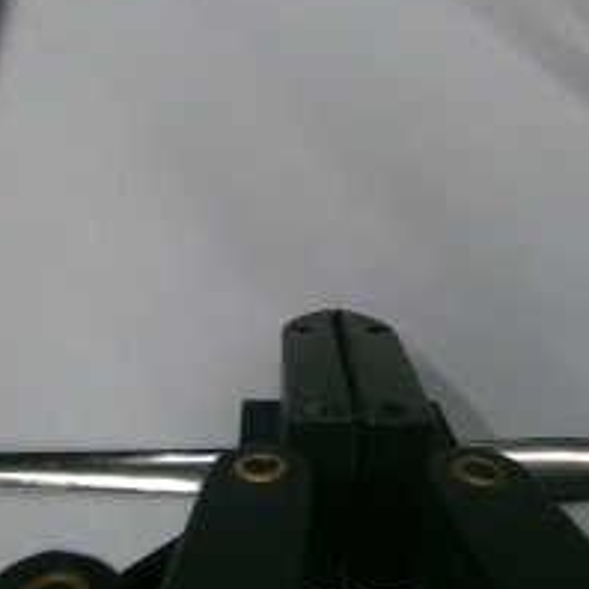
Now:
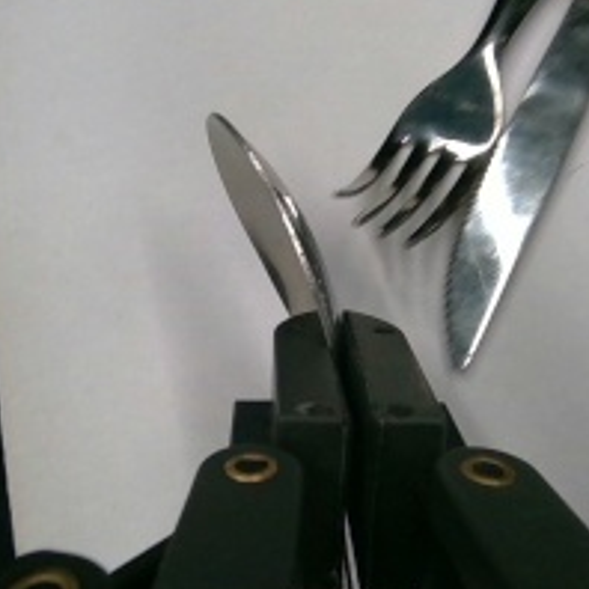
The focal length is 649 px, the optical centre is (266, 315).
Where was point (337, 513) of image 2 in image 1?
on the gripper
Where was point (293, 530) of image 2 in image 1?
on the gripper
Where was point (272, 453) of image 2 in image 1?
on the gripper
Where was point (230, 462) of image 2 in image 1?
on the gripper
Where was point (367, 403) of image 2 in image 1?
on the gripper
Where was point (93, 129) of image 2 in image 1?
out of view
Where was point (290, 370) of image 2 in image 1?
on the gripper
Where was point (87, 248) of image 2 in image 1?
out of view
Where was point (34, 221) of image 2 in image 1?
out of view
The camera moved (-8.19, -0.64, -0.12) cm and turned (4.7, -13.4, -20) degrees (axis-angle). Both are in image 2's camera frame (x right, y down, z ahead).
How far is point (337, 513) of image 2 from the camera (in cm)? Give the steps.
In image 1: it moves with the camera, so can't triangulate
Estimated depth ≈ 7.5 cm
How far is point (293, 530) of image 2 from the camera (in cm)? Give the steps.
In image 1: it moves with the camera, so can't triangulate
Estimated depth ≈ 6.0 cm
